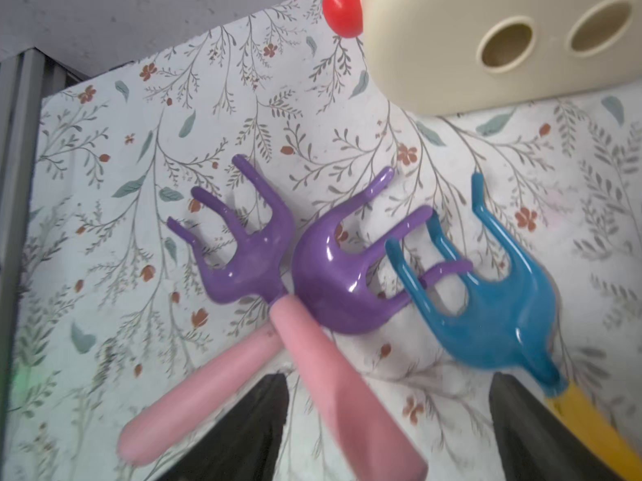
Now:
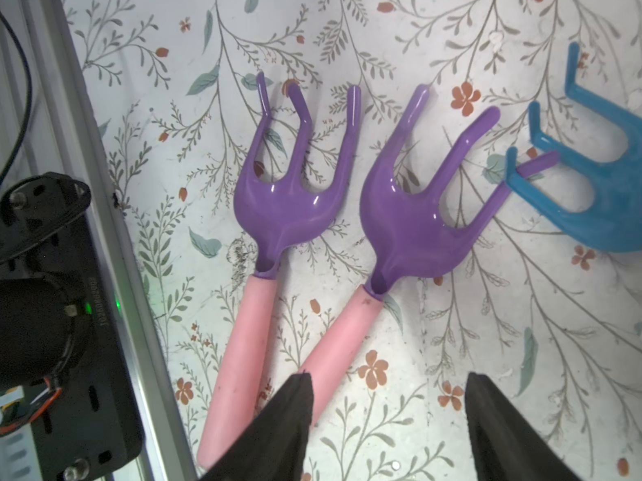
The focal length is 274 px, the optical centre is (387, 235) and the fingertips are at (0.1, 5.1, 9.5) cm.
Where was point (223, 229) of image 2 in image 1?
[102, 325]
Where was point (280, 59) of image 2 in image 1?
[195, 179]
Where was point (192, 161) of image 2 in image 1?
[96, 256]
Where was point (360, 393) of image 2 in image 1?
out of view
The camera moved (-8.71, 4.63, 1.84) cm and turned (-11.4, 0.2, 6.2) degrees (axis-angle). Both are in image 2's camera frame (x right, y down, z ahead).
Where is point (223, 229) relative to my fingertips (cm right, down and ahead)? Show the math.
In image 1: (102, 325)
Lens distortion: small
Corrected for the turn = (102, 325) rotated by (11.4, -0.2, -6.2) degrees = (123, 296)
Disparity in x = 123 - 223 = -100 px
Pixels from centre = 123 - 387 = -264 px
Depth = (focal length * move right - pixels from centre * move ahead) / disparity = (274 * (-8.71) - (-264) * 1.84) / (-100) = (-2386.54 - (-485.76)) / (-100) = -1900.78 / (-100) = 19.0 cm
Right of the camera = (x - centre x) * depth / focal length = (223 - 387) * 19.0 / 274 = -11.4 cm
Down from the camera = (y - centre y) * depth / focal length = (229 - 235) * 19.0 / 274 = -0.4 cm
Offset = (right, down, depth) - fingertips = (-11.4, -0.4, 19.0) - (0.1, 5.1, 9.5) = (-11.5, -5.5, 9.5) cm
Would the fingertips close on that exact spot? no
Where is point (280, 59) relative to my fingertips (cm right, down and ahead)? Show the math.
In image 1: (195, 179)
Lens distortion: small
Corrected for the turn = (195, 179) rotated by (11.4, -0.2, -6.2) degrees = (175, 142)
Disparity in x = 175 - 280 = -105 px
Pixels from centre = 175 - 387 = -212 px
Depth = (focal length * move right - pixels from centre * move ahead) / disparity = (274 * (-8.71) - (-212) * 1.84) / (-105) = (-2386.54 - (-390.08)) / (-105) = -1996.46 / (-105) = 19.0 cm
Right of the camera ~ -7.4 cm
Down from the camera ~ -11.4 cm
Offset = (right, down, depth) - fingertips = (-7.4, -11.4, 19.0) - (0.1, 5.1, 9.5) = (-7.5, -16.5, 9.5) cm
Would the fingertips close on that exact spot? no
